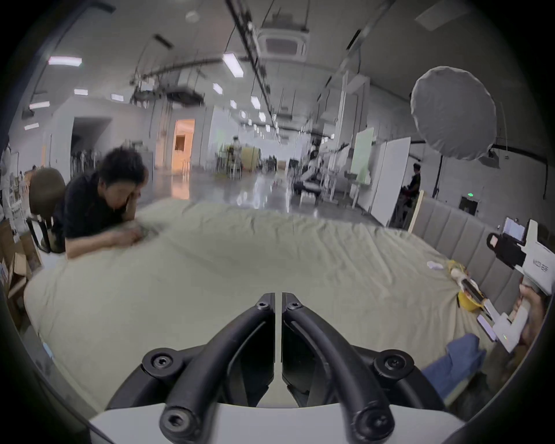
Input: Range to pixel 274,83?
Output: ~5455 mm
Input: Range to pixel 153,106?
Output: ~4540 mm
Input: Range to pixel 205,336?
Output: ~245 mm
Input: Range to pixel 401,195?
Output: ~2600 mm
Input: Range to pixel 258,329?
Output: ~74 mm
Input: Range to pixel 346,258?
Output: ~598 mm
